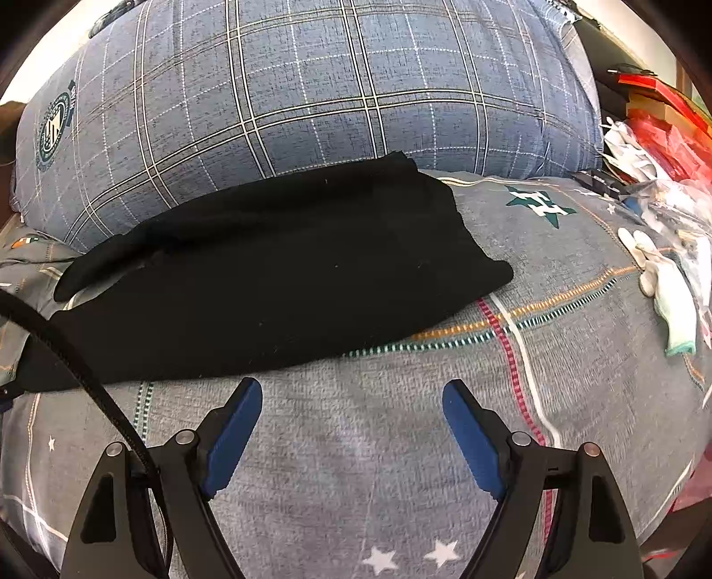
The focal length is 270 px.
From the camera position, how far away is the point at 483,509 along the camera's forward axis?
95mm

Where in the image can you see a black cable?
[67,348]

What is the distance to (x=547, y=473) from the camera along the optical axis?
0.054 meters

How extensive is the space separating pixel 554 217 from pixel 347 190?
0.224m

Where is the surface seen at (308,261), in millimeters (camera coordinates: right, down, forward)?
(-31, -32, 192)

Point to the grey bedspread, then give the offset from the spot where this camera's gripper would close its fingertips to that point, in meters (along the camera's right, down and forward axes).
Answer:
(356,468), offset (0.001, 0.040, -0.015)

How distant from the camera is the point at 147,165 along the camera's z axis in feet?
0.887

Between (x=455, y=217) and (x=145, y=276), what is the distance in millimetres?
286

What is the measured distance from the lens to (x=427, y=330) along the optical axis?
155 millimetres

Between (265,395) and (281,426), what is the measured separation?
0.020 m

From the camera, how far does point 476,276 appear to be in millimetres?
170

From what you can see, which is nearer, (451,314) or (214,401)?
(214,401)

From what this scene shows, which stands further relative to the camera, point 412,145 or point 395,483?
point 412,145

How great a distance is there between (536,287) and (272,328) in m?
0.184

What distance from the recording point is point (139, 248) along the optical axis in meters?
0.216

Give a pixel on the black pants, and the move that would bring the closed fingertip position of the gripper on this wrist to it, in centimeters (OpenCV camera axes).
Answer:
[276,276], offset (-5.4, -5.7, 5.6)

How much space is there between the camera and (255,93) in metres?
0.253

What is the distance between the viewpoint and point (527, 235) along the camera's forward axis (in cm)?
20.4

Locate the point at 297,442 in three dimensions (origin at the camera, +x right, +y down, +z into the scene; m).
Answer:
(-0.027, 0.068, 0.122)

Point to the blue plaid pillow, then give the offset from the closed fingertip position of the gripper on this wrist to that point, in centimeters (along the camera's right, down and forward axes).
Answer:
(312, 89), offset (-5.1, -30.8, 13.3)
